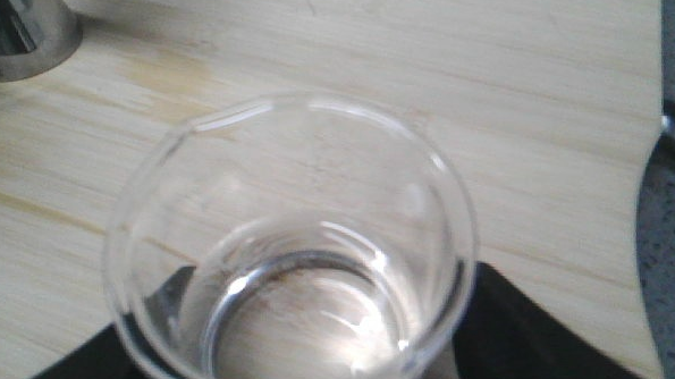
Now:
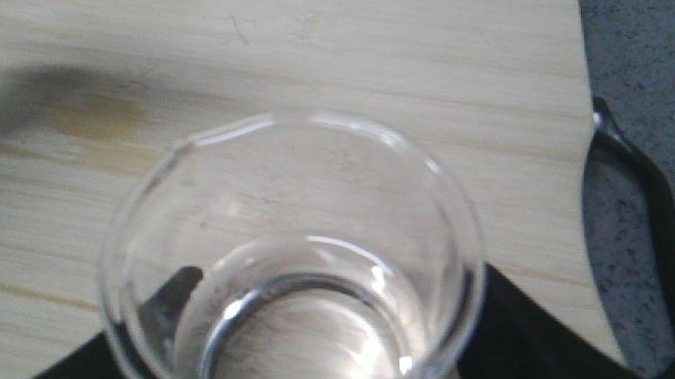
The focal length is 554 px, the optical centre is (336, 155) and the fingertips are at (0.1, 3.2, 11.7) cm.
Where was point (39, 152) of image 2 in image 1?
[113, 100]
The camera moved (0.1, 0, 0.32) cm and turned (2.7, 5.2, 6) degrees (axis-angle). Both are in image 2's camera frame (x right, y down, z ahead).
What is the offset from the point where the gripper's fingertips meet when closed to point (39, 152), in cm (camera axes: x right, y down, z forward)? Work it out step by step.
In image 1: (113, 100)
Lens distortion: small, but there's too little parallax to triangulate reliably
Depth by eye ≈ 15.8 cm
Right of the camera = (x - centre x) × depth / focal length = (39 - 336) × 15.8 / 554 = -8.5 cm
Down from the camera = (y - centre y) × depth / focal length = (152 - 155) × 15.8 / 554 = -0.1 cm
Offset = (right, down, depth) - fingertips = (-8.5, -0.1, 15.8) - (0.1, 3.2, 11.7) = (-8.6, -3.3, 4.1) cm
Is that point where the fingertips would close? no
